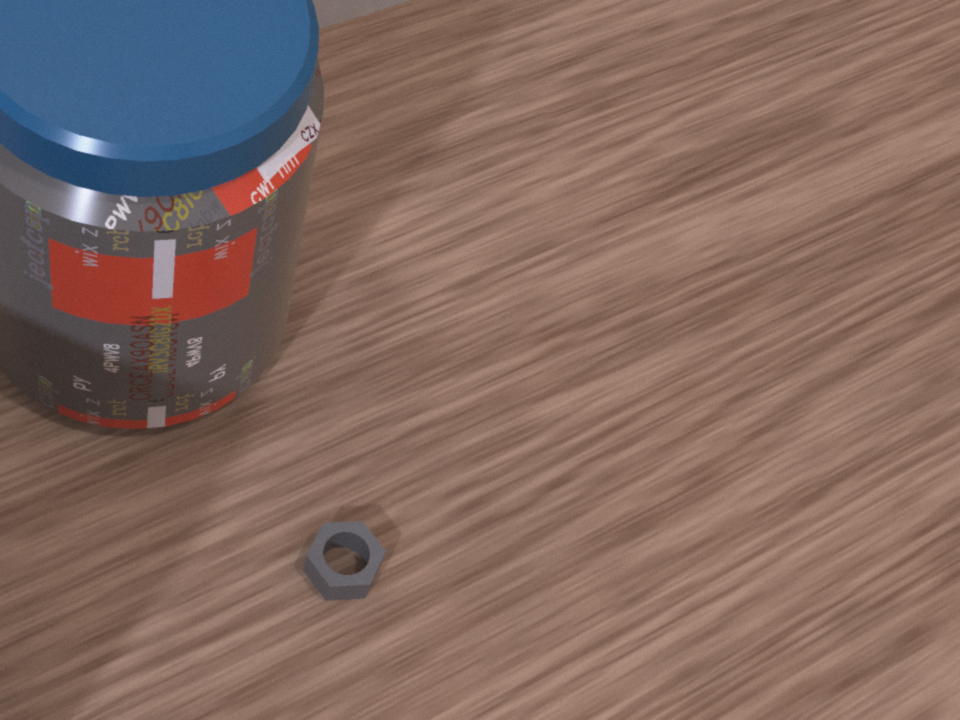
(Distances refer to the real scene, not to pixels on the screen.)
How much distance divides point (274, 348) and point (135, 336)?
5.3cm

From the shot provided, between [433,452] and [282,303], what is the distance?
5.5cm

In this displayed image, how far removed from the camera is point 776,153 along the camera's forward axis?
1.530 ft

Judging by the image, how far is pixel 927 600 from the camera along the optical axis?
0.40 metres

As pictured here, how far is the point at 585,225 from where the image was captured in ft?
1.44

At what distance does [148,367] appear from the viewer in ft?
1.14

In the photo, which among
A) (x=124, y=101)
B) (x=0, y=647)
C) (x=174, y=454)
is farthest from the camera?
(x=174, y=454)

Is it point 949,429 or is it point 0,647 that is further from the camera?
point 949,429

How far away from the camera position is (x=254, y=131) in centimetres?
30.0

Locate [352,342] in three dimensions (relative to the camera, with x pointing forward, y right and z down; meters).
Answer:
(0.403, -0.033, -0.004)

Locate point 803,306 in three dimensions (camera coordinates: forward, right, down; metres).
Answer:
(0.438, 0.090, -0.015)

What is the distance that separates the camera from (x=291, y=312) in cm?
40.4

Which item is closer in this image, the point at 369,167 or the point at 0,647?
the point at 0,647

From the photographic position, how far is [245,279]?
1.103ft

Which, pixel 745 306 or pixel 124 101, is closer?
pixel 124 101

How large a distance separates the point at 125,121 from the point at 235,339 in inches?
2.95

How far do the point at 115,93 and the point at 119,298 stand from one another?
47 millimetres

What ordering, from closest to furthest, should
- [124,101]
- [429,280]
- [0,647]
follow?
[124,101] → [0,647] → [429,280]

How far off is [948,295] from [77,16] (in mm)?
262

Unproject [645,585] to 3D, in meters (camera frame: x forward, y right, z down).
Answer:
(0.383, 0.040, 0.055)

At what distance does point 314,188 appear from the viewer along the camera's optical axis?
1.397ft

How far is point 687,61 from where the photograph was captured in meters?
0.48

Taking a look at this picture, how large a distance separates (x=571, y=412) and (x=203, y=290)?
115 mm
